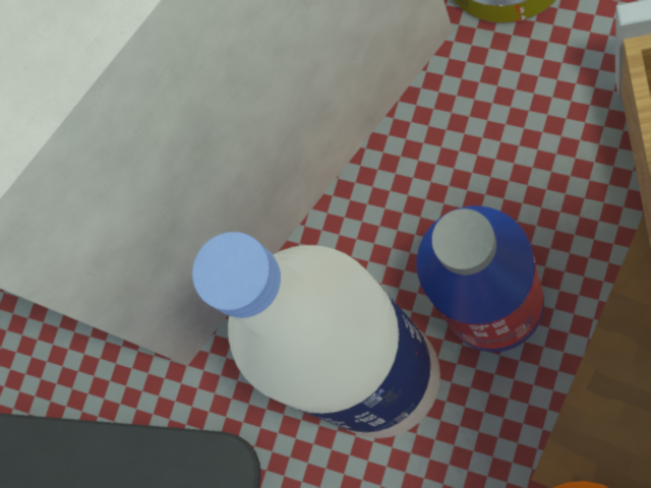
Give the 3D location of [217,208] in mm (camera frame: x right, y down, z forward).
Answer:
(-60, -19, 647)

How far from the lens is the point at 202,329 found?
2.416ft

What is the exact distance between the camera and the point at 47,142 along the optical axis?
0.482 m

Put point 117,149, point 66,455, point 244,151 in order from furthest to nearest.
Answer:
point 66,455, point 244,151, point 117,149

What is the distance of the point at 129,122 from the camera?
52.2 centimetres

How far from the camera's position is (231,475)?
71.8cm

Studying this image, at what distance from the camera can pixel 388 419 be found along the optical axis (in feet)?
2.114

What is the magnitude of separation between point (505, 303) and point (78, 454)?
0.308m

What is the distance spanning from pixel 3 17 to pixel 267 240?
26.9cm

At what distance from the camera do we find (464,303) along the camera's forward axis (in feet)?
1.950

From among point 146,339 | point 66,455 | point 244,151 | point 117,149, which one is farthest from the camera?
point 66,455

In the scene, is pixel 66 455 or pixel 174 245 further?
pixel 66 455

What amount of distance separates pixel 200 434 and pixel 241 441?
1.06 inches

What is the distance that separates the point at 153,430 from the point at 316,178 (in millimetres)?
190

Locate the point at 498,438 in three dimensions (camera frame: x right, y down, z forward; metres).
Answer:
(0.104, 0.116, 0.696)

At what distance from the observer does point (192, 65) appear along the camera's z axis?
0.535 metres

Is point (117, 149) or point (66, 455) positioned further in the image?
point (66, 455)

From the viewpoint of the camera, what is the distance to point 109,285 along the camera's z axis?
1.970 ft

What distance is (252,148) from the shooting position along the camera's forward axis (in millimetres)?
637

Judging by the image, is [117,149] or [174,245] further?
[174,245]

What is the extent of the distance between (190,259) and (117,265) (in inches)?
2.81

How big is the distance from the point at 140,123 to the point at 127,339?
0.169m

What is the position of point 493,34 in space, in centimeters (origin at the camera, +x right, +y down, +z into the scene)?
(11.0, -13.7, 75.9)
